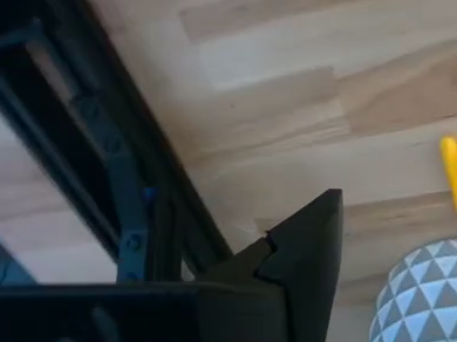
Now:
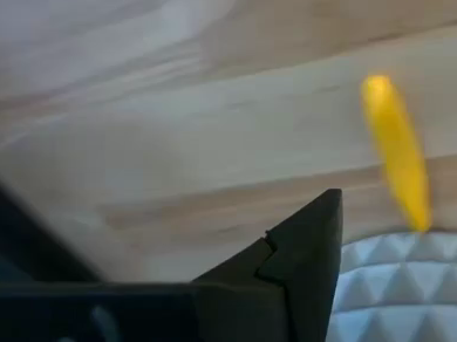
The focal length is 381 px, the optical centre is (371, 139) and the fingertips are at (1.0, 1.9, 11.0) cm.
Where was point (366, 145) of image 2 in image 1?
[441, 178]
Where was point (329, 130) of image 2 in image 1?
[418, 168]
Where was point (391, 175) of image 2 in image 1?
[455, 197]
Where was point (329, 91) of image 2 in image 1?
[416, 146]
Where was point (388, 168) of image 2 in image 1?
[453, 192]
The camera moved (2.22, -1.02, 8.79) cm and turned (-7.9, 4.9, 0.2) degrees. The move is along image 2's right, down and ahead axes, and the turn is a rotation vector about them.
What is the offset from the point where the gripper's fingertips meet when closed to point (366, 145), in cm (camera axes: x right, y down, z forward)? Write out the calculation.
In image 1: (441, 178)
Lens distortion: small
Without the rotation = (441, 178) rotated by (7.9, -4.9, -0.2) degrees = (408, 125)
Parallax in x = 408 − 366 = 42 px
Pixels from centre = 408 − 371 = 37 px
Depth = (focal length × move right − pixels from centre × move ahead) ÷ parallax = (381 × 2.22 − 37 × 8.79) ÷ 42 = (845.82 − 325.23) ÷ 42 = 520.59 ÷ 42 = 12.4 cm
Right of the camera = (x − centre x) × depth ÷ focal length = (366 − 371) × 12.4 ÷ 381 = -0.2 cm
Down from the camera = (y − centre y) × depth ÷ focal length = (145 − 139) × 12.4 ÷ 381 = 0.2 cm
Offset = (right, down, depth) − fingertips = (-0.2, 0.2, 12.4) − (1.0, 1.9, 11.0) = (-1.2, -1.7, 1.4) cm
Between the fingers? no
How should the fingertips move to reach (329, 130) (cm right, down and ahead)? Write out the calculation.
In image 1: (418, 168)
Lens distortion: small
Without the rotation = (418, 168) rotated by (7.9, -4.9, -0.2) degrees = (385, 115)
Parallax in x = 385 − 329 = 56 px
Pixels from centre = 385 − 371 = 14 px
Depth = (focal length × move right − pixels from centre × move ahead) ÷ parallax = (381 × 2.22 − 14 × 8.79) ÷ 56 = (845.82 − 123.06) ÷ 56 = 722.76 ÷ 56 = 12.9 cm
Right of the camera = (x − centre x) × depth ÷ focal length = (329 − 371) × 12.9 ÷ 381 = -1.4 cm
Down from the camera = (y − centre y) × depth ÷ focal length = (130 − 139) × 12.9 ÷ 381 = -0.3 cm
Offset = (right, down, depth) − fingertips = (-1.4, -0.3, 12.9) − (1.0, 1.9, 11.0) = (-2.4, -2.2, 1.9) cm
Between the fingers? no
